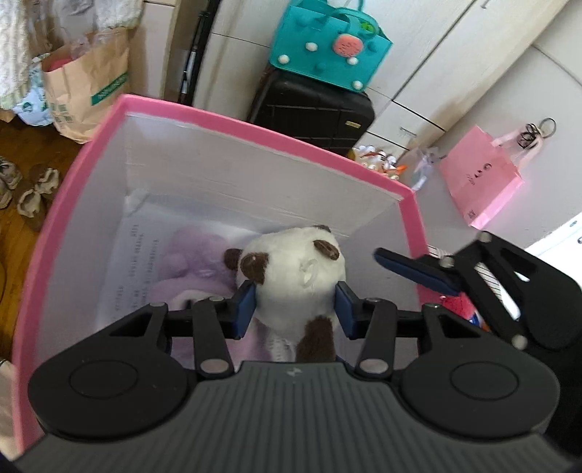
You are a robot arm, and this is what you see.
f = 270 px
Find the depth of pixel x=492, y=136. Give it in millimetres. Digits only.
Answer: 821
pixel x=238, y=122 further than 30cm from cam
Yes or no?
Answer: No
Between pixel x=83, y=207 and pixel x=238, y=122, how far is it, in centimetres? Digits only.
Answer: 9.5
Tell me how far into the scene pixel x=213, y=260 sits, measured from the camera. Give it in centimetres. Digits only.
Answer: 18.5
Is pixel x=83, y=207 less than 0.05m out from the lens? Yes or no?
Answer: No
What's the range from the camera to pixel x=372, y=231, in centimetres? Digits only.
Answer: 22.0
